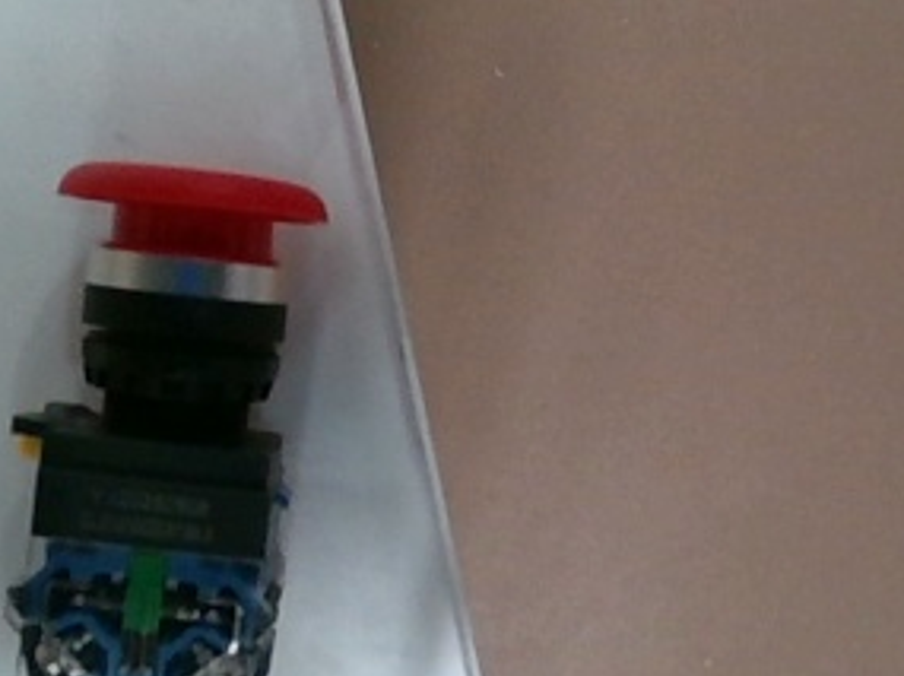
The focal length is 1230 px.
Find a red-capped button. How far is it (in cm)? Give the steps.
Pixel: (176, 211)
Endpoints: (187, 254), (196, 168)
Size in pixels = √((196 - 187)² + (254 - 168)²) = 86 px
Actual size ≈ 1.2 cm
Distance from the camera = focal length × actual size / size in pixels = 1230 × 1.2 / 86 = 17.2 cm
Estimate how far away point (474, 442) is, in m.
0.339
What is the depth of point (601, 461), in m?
0.340
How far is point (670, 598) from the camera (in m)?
0.341
